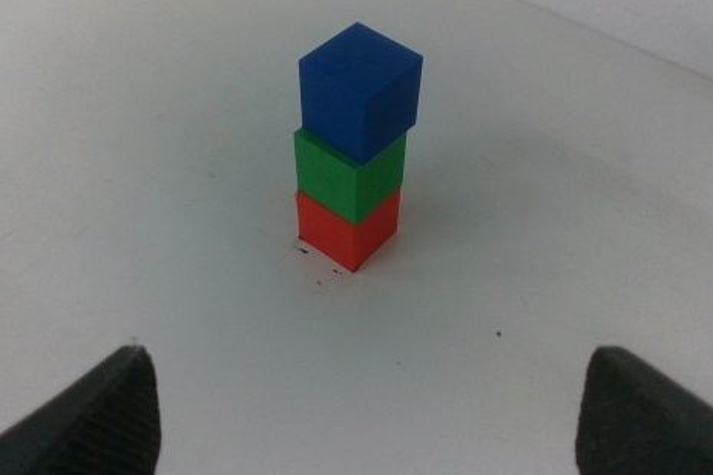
**Is the tower at (354,141) inside 100 millimetres of the manipulator's finger tips?**
No

